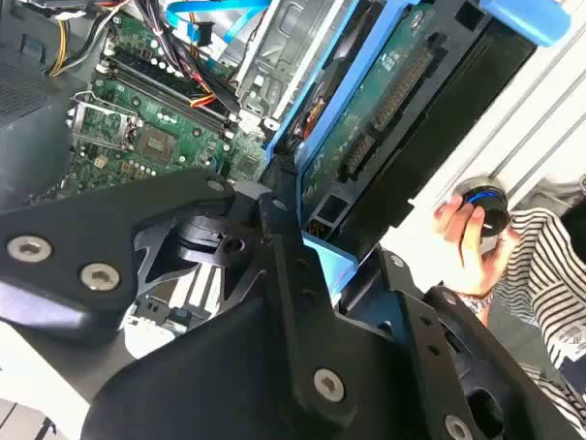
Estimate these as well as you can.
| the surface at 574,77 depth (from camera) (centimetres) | 42.8 |
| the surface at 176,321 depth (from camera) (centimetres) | 43.3 |
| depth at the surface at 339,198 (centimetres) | 12.4 |
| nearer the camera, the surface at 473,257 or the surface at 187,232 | surface at 187,232 |
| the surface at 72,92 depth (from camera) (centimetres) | 40.9 |
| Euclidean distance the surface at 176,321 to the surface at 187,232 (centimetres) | 36.0 |
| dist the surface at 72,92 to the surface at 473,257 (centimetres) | 49.7 |
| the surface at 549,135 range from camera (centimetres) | 46.3 |
